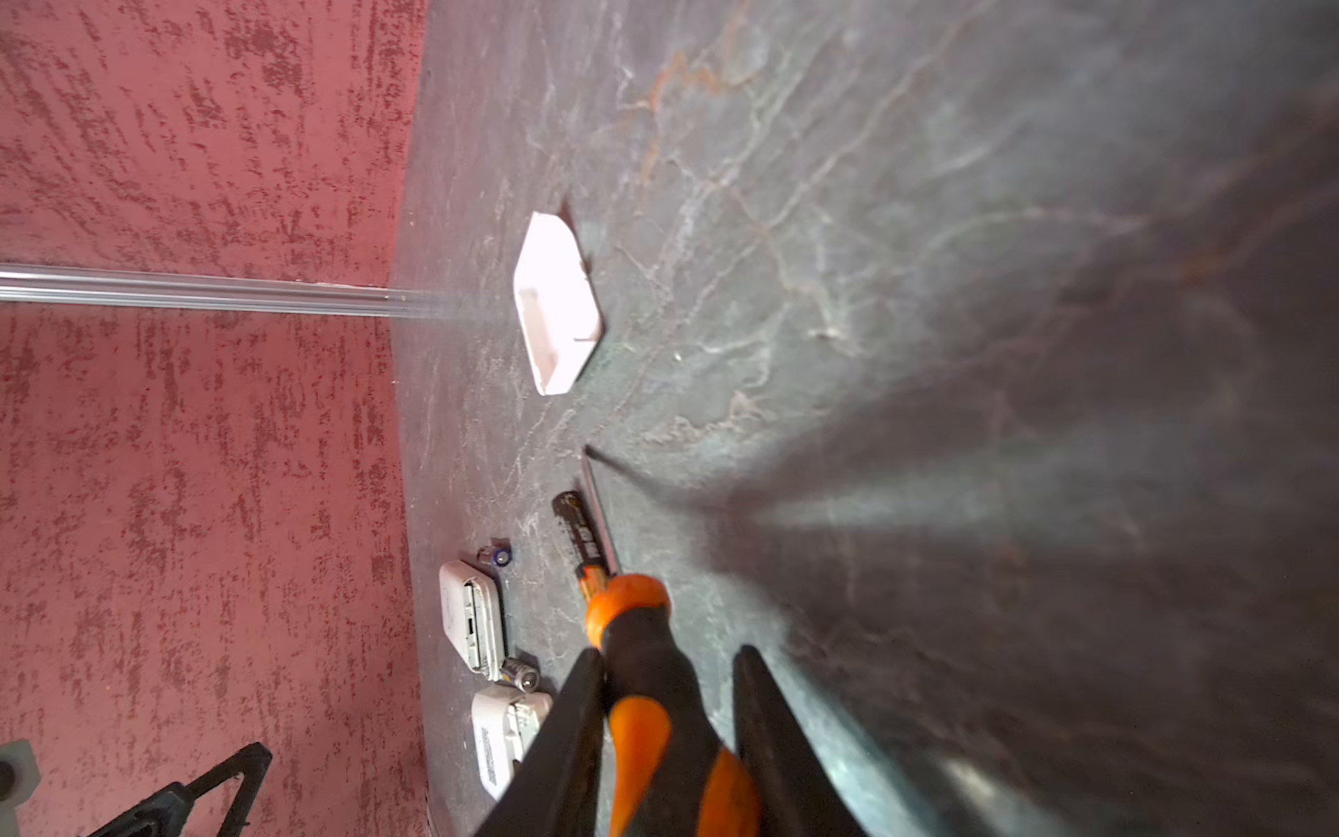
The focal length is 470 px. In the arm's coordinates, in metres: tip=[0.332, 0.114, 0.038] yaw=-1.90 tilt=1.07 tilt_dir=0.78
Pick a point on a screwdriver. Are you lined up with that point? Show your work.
Screwdriver: pixel (625, 600)
Going straight down, the gripper lands at: (750, 638)
Error right in the picture ≈ -0.011 m
Error up in the picture ≈ 0.010 m
Picture right, in the arm's axes = (cos(yaw), sin(yaw)) = (cos(-1.90), sin(-1.90)) = (-0.323, -0.946)
Picture up, in the arm's axes = (-sin(yaw), cos(yaw)) = (0.946, -0.323)
Move = error right × picture right + error up × picture up = -0.011 × (-0.323, -0.946) + 0.010 × (0.946, -0.323) = (0.013, 0.007) m
Goal = tip + move = (0.332, 0.114) + (0.013, 0.007) = (0.345, 0.121) m
Distance to move = √(0.013² + 0.007²) = 0.015 m
Lined up (within 0.02 m)? 0.015 < 0.02, so yes
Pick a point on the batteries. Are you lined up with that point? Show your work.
Batteries: pixel (580, 530)
Going straight down, the gripper lands at: (750, 638)
Error right in the picture ≈ -0.081 m
Error up in the picture ≈ 0.004 m
Picture right, in the arm's axes = (cos(yaw), sin(yaw)) = (cos(-1.90), sin(-1.90)) = (-0.323, -0.946)
Picture up, in the arm's axes = (-sin(yaw), cos(yaw)) = (0.946, -0.323)
Move = error right × picture right + error up × picture up = -0.081 × (-0.323, -0.946) + 0.004 × (0.946, -0.323) = (0.030, 0.075) m
Goal = tip + move = (0.332, 0.114) + (0.030, 0.075) = (0.362, 0.189) m
Distance to move = √(0.030² + 0.075²) = 0.081 m
Lined up (within 0.02 m)? 0.081 ≥ 0.02, so no
